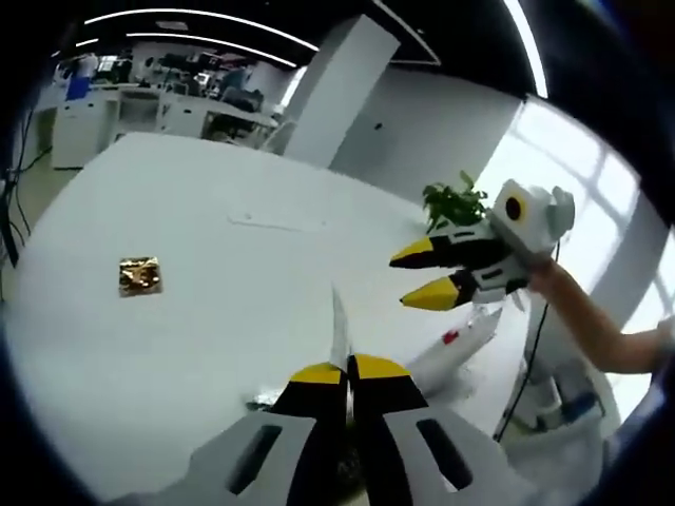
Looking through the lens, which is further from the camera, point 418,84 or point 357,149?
point 357,149

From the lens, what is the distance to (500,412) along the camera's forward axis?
0.901 feet

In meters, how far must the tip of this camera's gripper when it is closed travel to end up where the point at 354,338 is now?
0.201

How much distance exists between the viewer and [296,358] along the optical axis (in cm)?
24.2

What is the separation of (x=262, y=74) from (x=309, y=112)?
12.509ft

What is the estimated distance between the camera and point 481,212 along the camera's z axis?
841 millimetres

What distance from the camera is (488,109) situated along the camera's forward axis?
1814mm

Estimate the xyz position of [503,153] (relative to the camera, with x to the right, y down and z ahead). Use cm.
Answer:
(176.1, -108.4, 178.4)

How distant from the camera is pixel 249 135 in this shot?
2.740 metres

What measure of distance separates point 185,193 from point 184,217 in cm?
9.7

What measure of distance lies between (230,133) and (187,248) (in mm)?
3209

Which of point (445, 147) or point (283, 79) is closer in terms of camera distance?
point (445, 147)

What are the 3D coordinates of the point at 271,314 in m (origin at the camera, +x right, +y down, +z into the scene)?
(-0.093, 0.081, 0.276)

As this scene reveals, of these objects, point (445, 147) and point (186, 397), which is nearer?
point (186, 397)

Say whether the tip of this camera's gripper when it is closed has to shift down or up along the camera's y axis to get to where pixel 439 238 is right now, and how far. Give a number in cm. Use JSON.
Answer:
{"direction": "up", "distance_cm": 6.5}

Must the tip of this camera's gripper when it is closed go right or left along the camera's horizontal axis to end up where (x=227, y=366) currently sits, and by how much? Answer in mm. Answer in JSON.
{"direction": "left", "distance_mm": 118}

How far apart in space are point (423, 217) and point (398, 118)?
2.295 meters

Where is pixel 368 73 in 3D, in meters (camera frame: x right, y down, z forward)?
(0.339, -2.290, 2.158)

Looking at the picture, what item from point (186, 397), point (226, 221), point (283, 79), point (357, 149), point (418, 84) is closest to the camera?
point (186, 397)

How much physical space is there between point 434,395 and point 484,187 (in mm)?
2495

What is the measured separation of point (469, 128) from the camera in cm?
203.9

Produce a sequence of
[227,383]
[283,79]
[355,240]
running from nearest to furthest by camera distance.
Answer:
1. [227,383]
2. [355,240]
3. [283,79]

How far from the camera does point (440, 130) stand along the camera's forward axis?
2.329 meters

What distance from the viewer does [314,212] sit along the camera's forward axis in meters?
0.596

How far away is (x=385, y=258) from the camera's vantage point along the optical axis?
572 millimetres

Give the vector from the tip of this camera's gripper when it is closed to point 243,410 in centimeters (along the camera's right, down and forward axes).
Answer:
(-9.3, 10.2, 3.7)

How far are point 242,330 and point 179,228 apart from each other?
0.708ft
